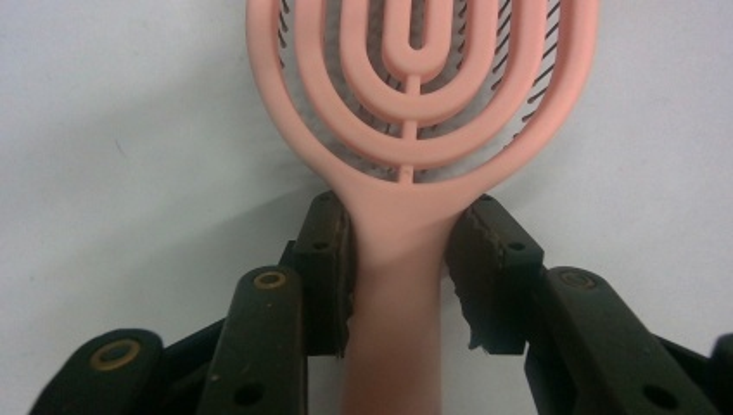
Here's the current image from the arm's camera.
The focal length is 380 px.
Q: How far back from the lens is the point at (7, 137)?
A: 11.5 cm
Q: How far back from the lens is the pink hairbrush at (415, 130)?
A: 7.6 cm
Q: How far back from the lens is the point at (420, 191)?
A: 7.8 cm
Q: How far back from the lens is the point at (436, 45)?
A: 7.5 cm
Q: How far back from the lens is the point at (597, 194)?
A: 11.0 cm
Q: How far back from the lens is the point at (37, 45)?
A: 11.7 cm
